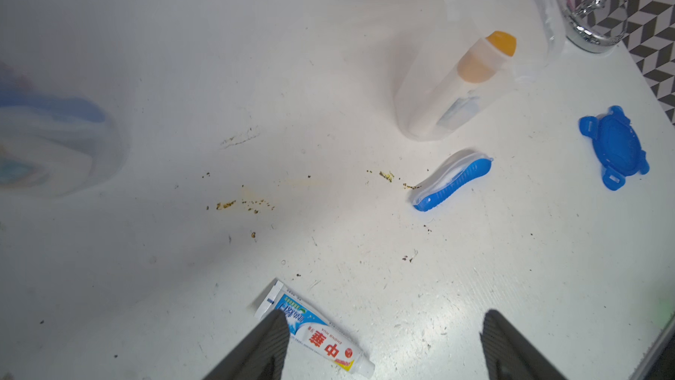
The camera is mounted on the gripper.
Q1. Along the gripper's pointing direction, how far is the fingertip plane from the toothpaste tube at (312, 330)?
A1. 0.066 m from the fingertips.

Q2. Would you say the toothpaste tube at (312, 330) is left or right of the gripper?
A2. Left for the toothpaste tube at (312, 330).

